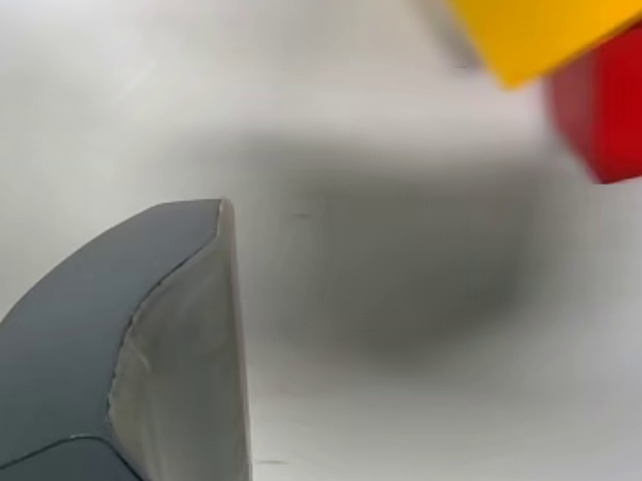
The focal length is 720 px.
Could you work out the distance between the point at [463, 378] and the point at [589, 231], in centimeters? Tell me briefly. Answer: distance from the point at [463, 378] to the point at [589, 231] is roughly 7.8 centimeters
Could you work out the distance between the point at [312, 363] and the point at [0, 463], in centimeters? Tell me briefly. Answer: distance from the point at [312, 363] to the point at [0, 463] is roughly 21.8 centimeters
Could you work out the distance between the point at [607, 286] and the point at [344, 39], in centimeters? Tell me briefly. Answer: distance from the point at [607, 286] to the point at [344, 39] is roughly 13.7 centimeters
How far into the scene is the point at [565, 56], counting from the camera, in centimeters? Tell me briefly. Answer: In camera coordinates, the point at [565, 56] has a depth of 16.8 centimeters.
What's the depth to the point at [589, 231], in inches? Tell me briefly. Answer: Measured from the camera, the point at [589, 231] is 10.0 inches away.
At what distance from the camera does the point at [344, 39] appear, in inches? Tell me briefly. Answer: The point at [344, 39] has a depth from the camera of 8.1 inches.
